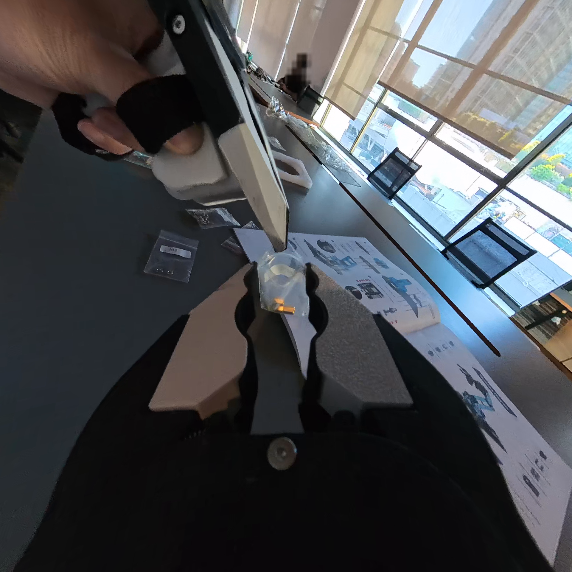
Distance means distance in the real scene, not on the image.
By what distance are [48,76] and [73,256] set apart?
0.14m

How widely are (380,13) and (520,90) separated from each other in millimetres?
2727

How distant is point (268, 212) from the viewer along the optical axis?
126mm

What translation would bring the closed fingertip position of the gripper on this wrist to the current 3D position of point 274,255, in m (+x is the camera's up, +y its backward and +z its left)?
(0.004, 0.017, 0.005)

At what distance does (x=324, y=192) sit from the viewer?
0.57m

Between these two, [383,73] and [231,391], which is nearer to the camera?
[231,391]

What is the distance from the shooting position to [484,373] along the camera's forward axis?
33.8cm

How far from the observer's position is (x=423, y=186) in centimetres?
349.6

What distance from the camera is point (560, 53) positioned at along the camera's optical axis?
234.8 cm

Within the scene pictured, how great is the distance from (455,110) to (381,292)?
13.558 feet

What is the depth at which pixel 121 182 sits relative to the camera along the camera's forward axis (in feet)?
0.96

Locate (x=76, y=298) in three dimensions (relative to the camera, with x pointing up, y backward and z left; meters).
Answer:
(-0.009, -0.183, 0.160)

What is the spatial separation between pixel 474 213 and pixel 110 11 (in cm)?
381.6

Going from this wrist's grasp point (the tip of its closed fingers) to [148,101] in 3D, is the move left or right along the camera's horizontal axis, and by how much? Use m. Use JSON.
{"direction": "left", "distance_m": 0.058}

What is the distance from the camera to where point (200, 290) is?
0.23 metres

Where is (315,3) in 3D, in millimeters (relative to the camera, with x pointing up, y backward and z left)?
(5396, -4582, -560)

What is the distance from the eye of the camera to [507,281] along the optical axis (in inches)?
110.06

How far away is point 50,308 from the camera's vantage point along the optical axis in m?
0.17

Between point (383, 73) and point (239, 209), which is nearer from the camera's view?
point (239, 209)

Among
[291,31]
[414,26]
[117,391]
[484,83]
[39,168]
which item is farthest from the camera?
[291,31]

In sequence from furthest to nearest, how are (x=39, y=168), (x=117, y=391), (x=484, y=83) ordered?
(x=484, y=83) → (x=39, y=168) → (x=117, y=391)

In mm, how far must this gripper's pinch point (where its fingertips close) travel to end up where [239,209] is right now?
243

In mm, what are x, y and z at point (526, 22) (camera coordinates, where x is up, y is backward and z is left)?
(2776, -2528, -2537)

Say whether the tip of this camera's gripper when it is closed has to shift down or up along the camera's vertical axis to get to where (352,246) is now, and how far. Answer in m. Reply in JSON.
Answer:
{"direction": "up", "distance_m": 0.059}

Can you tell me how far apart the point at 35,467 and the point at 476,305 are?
63.8cm

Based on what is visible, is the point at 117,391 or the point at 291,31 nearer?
the point at 117,391

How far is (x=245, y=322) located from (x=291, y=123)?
3.260 ft
